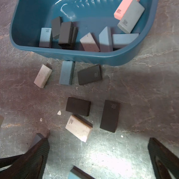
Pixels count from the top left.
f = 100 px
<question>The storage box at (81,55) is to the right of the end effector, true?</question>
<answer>No</answer>
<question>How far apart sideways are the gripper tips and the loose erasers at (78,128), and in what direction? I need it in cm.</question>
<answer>Looks like 3.6 cm left.</answer>
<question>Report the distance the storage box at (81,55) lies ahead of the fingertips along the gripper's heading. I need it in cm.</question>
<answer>It's 6.8 cm.</answer>
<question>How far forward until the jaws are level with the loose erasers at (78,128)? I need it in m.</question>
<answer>About 0.064 m.</answer>
